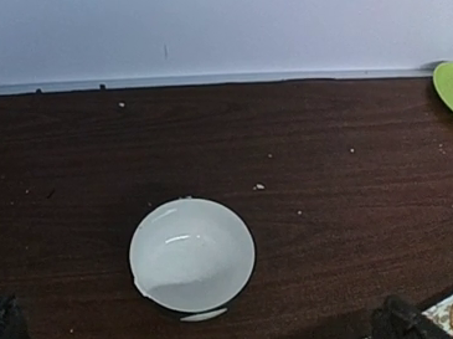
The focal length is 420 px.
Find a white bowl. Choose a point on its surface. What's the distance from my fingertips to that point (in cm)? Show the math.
Where the fingertips would meet: pixel (199, 324), depth ~ 9.3 cm
White bowl: pixel (194, 253), depth ~ 39.4 cm
Forward = object depth - fingertip depth = 39.4 - 9.3 = 30.1 cm
Right of the fingertips ~ -0.2 cm
Down from the fingertips ~ 9.0 cm
Straight-line distance = sqrt(forward**2 + right**2 + down**2) = sqrt(30.1**2 + (-0.2)**2 + 9.0**2) = 31.4 cm
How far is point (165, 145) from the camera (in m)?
0.513
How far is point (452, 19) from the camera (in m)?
0.579
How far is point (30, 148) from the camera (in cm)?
50.5
